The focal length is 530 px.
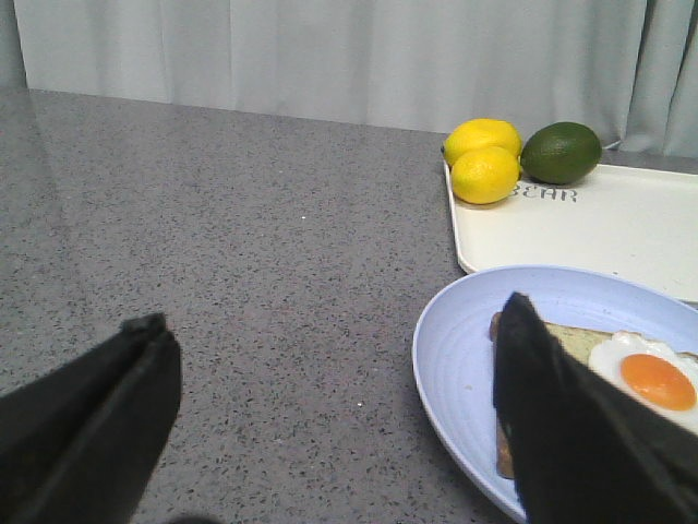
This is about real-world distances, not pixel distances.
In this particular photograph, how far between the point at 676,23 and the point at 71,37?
2.480 feet

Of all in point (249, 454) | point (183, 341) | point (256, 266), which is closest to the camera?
point (249, 454)

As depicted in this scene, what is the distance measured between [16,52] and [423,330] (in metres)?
0.710

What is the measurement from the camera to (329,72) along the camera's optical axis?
70.2 cm

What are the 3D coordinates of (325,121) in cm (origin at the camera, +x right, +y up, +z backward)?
(-3.3, 15.9, -73.2)

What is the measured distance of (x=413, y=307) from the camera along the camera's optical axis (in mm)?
396

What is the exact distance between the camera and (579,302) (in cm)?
39.3

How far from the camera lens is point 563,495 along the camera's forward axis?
0.277 feet

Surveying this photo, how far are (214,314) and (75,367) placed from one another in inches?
11.82

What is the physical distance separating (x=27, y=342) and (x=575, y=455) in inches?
13.83

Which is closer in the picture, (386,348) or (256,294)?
(386,348)

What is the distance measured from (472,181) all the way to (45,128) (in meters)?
0.501

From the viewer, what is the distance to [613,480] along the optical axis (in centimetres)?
7.3

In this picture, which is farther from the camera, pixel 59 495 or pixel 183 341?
pixel 183 341

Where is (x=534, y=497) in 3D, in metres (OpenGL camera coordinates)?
(0.032, -0.044, -0.092)

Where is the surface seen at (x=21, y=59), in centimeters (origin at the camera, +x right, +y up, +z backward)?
(-45.1, 24.5, -74.0)

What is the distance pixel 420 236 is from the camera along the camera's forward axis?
1.594 feet

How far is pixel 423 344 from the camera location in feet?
1.076

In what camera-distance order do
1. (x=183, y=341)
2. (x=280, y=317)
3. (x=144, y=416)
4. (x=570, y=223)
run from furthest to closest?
1. (x=570, y=223)
2. (x=280, y=317)
3. (x=183, y=341)
4. (x=144, y=416)

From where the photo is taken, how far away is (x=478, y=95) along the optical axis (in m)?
0.704

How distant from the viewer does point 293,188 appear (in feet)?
1.813

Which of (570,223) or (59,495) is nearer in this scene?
(59,495)

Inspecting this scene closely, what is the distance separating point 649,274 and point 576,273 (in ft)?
0.342
